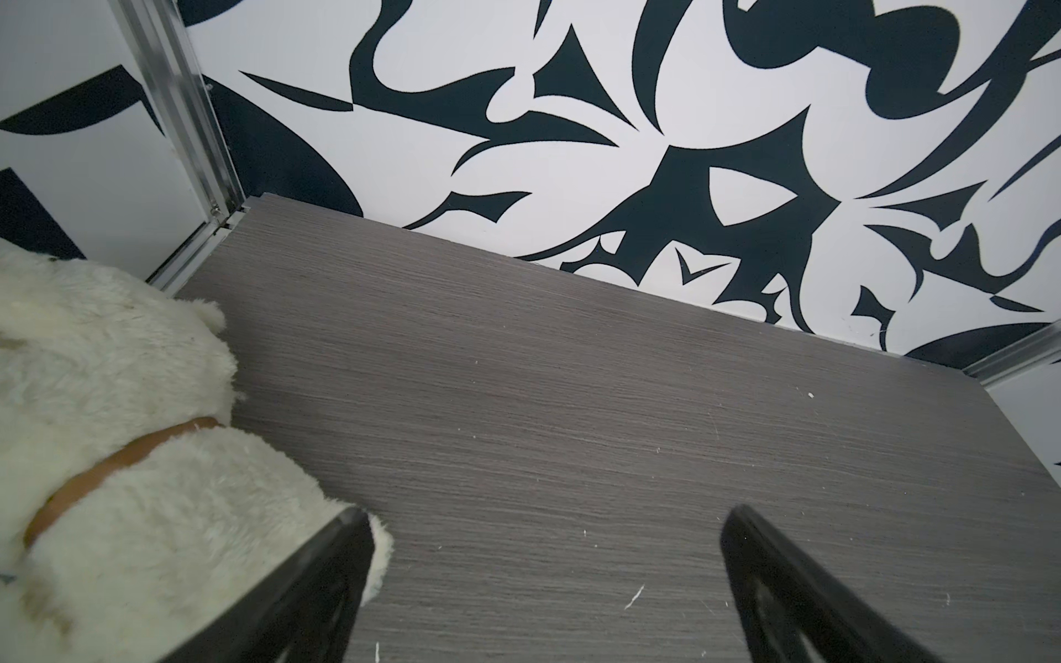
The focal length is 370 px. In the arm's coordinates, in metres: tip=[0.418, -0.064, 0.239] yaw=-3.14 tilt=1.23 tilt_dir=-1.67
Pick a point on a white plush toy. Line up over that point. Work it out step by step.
White plush toy: at (130, 569)
Going straight down, the gripper lands at: (449, 625)
Gap right in the picture ≈ -0.145 m
Gap up in the picture ≈ 0.006 m
Picture right, in the arm's axes = (cos(yaw), sin(yaw)) = (cos(-3.14), sin(-3.14)) = (-1.000, -0.002)
Picture up, in the arm's axes = (-sin(yaw), cos(yaw)) = (0.002, -1.000)
Move = gap right * picture right + gap up * picture up = -0.145 * (-1.000, -0.002) + 0.006 * (0.002, -1.000) = (0.145, -0.006) m
Goal = tip + move = (0.418, -0.064) + (0.145, -0.006) = (0.563, -0.070) m
Length of the move = sqrt(0.145^2 + (-0.006)^2) = 0.145 m
Lined up to begin with (within 0.02 m)? 0.145 >= 0.02, so no
